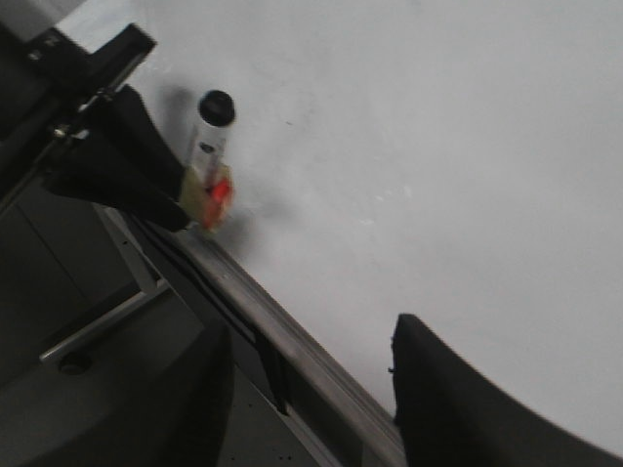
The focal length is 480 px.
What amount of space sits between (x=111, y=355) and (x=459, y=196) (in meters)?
1.352

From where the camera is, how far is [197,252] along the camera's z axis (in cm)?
32.7

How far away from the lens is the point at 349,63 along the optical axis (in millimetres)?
267

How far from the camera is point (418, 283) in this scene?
238 mm

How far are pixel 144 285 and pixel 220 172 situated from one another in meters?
1.210

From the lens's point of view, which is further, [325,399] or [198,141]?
[325,399]

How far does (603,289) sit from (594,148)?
0.057 metres

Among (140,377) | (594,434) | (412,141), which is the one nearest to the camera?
(594,434)

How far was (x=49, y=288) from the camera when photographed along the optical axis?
1198 millimetres

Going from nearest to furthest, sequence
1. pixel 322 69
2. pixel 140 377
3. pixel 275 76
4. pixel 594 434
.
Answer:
1. pixel 594 434
2. pixel 322 69
3. pixel 275 76
4. pixel 140 377

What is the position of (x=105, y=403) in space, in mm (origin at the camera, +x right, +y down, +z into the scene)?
(-539, 446, 1278)

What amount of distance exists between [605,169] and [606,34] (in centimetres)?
5.5

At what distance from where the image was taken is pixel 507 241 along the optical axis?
21.3 cm

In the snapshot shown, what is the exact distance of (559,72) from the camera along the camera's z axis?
20.2 centimetres

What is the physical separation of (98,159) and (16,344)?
1.266 m

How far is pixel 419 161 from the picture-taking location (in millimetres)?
240

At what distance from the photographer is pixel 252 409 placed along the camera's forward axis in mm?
1210

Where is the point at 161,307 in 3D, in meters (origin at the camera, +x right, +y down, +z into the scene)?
(-0.449, 0.221, 1.448)

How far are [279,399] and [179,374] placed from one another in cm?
59.3

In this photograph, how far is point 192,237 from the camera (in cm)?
33.3

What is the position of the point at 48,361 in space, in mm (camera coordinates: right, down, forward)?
(-716, 349, 1327)

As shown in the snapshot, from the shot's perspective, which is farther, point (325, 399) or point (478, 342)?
point (325, 399)

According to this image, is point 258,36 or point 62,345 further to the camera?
point 62,345
